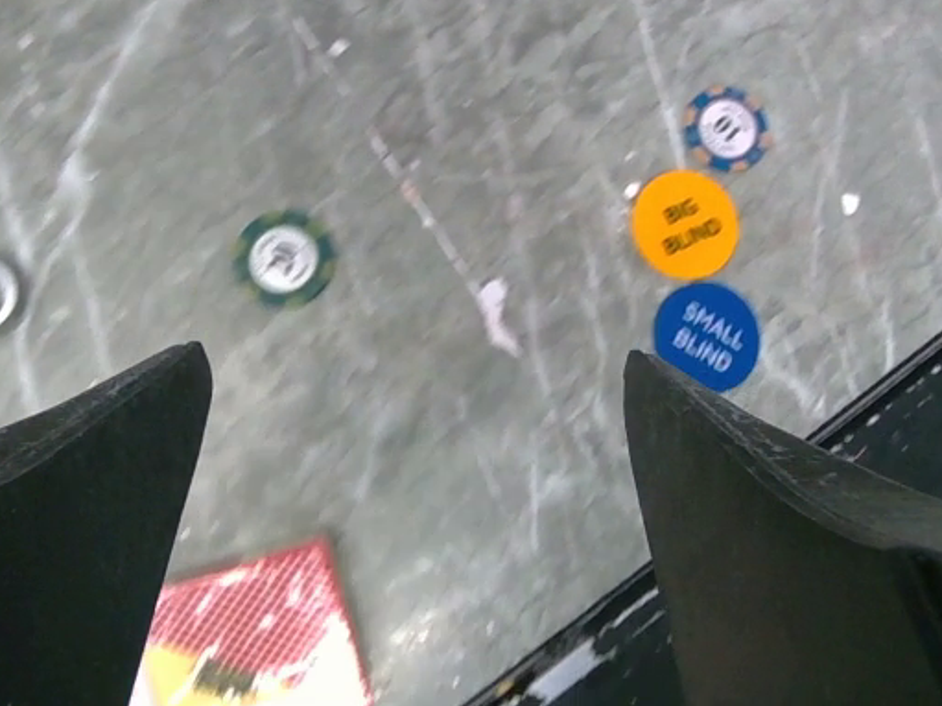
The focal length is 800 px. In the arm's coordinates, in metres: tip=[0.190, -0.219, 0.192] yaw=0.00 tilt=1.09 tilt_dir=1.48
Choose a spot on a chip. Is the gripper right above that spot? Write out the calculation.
Chip: pixel (727, 135)
Where the gripper would land: (355, 399)
Error right in the image ≈ 0.163 m
Error up in the image ≈ 0.121 m
Image right, in the arm's axes = (cos(yaw), sin(yaw)) = (cos(0.00), sin(0.00)) = (1.000, 0.000)
Image up, in the arm's axes = (-sin(yaw), cos(yaw)) = (0.000, 1.000)
Move = error right · image right + error up · image up = 0.163 · (1.000, 0.000) + 0.121 · (0.000, 1.000) = (0.163, 0.121) m
Goal = tip + move = (0.190, -0.219) + (0.163, 0.121) = (0.353, -0.098) m
Length of the move = √(0.163² + 0.121²) = 0.203 m
Lined up (within 0.02 m)? 0.203 ≥ 0.02, so no
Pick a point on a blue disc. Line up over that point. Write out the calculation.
Blue disc: pixel (705, 323)
Where the gripper would land: (355, 399)
Error right in the image ≈ 0.149 m
Error up in the image ≈ 0.035 m
Image right, in the arm's axes = (cos(yaw), sin(yaw)) = (cos(0.00), sin(0.00)) = (1.000, 0.000)
Image up, in the arm's axes = (-sin(yaw), cos(yaw)) = (0.000, 1.000)
Move = error right · image right + error up · image up = 0.149 · (1.000, 0.000) + 0.035 · (0.000, 1.000) = (0.149, 0.035) m
Goal = tip + move = (0.190, -0.219) + (0.149, 0.035) = (0.339, -0.184) m
Length of the move = √(0.149² + 0.035²) = 0.153 m
Already lined up (within 0.02 m)? 0.153 ≥ 0.02, so no
